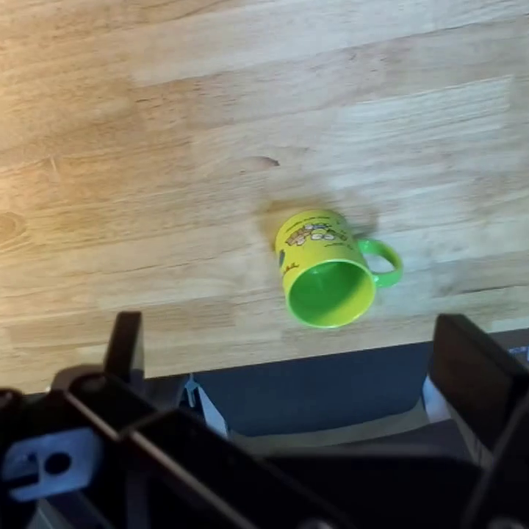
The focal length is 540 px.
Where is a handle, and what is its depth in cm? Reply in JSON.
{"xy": [374, 247], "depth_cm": 56.2}
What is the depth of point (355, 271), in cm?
54.9
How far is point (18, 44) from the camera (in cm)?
48.1
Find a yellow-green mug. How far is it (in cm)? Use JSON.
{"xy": [331, 281], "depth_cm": 58.6}
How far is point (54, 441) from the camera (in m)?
0.111
